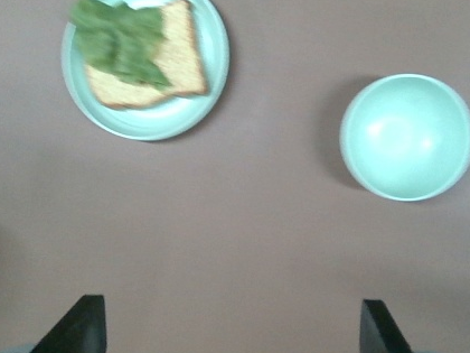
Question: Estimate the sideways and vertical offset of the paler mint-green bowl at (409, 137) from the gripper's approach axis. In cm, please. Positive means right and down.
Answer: [18.2, -5.7]

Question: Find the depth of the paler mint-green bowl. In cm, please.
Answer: 50.3

